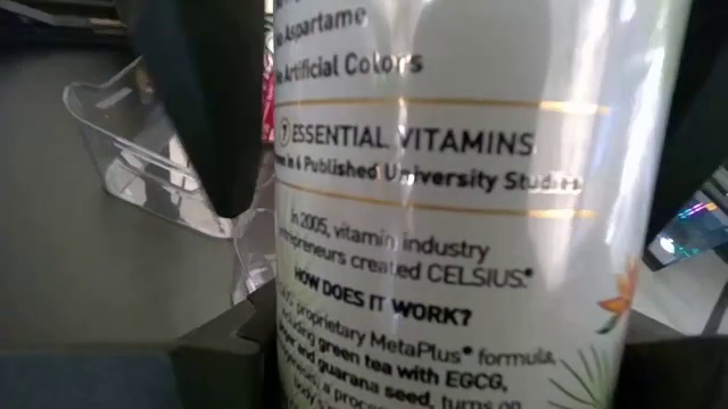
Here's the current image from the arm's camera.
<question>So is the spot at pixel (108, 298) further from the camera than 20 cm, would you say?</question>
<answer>yes</answer>
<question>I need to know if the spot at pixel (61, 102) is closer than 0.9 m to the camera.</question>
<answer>yes</answer>
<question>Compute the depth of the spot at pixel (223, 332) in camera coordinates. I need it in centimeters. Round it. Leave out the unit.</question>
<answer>6</answer>
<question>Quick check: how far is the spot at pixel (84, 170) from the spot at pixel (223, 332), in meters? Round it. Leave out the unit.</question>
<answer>0.40</answer>
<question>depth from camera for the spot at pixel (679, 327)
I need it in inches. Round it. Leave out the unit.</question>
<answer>77</answer>
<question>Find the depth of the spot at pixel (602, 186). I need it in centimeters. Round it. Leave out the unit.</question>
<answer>5</answer>
